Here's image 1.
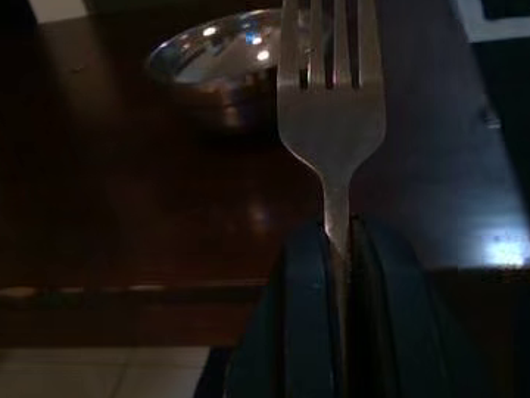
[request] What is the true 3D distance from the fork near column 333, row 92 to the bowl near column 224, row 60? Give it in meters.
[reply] 0.393 m.
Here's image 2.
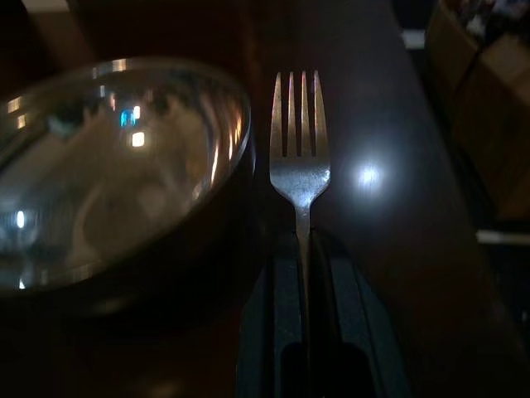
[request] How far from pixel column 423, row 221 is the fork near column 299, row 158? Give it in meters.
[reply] 0.081 m.
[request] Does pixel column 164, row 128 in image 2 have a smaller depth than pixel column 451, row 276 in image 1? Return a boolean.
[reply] True
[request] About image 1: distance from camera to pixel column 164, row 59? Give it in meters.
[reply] 0.479 m.
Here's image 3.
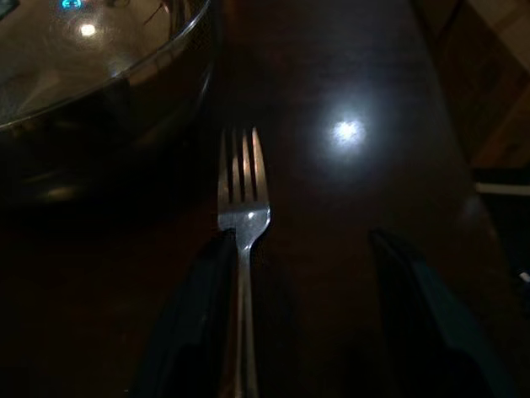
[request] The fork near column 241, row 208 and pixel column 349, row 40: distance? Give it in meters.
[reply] 0.153 m.
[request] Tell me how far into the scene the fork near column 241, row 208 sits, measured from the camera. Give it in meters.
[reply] 0.148 m.
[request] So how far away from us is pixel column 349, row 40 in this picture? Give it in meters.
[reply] 0.229 m.
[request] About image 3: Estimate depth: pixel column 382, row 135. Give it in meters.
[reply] 0.179 m.
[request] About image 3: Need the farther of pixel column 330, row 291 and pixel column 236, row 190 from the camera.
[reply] Pixel column 236, row 190.
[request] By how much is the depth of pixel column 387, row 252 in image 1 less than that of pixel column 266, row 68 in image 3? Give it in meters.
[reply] 0.123 m.
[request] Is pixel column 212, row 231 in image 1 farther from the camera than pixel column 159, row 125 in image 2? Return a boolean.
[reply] True
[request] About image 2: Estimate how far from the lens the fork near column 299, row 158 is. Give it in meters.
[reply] 0.131 m.
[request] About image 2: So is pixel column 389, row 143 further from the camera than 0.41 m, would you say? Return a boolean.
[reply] False
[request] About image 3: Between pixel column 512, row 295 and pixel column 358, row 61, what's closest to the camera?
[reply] Pixel column 512, row 295.
